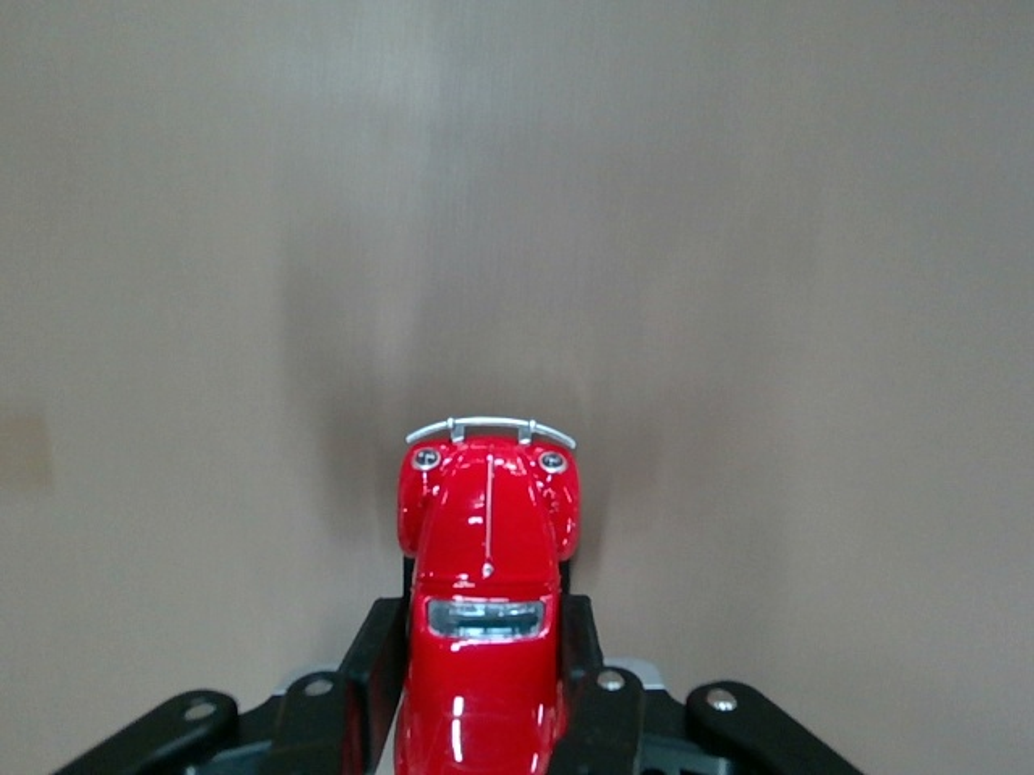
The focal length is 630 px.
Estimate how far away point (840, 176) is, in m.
0.16
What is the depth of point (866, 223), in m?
0.17
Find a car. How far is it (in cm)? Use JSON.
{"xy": [490, 515], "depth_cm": 13.4}
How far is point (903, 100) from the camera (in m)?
0.16
